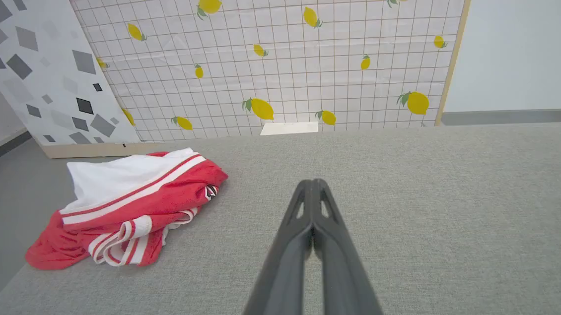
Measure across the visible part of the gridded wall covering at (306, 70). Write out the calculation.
Real span ≈ 123.3 cm
Edges: (104, 70), (447, 70)
Apparent span = 447 − 104 = 343 px
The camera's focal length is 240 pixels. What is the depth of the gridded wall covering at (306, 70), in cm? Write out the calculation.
Distance from the camera = focal length × real span ÷ apparent span = 240 × 123.3 ÷ 343 = 86.3 cm
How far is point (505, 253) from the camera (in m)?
0.218
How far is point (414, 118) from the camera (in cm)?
93.8
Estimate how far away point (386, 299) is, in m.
0.198
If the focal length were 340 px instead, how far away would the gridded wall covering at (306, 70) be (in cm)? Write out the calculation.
Distance from the camera = focal length × real span ÷ apparent span = 340 × 123.3 ÷ 343 = 122.2 cm
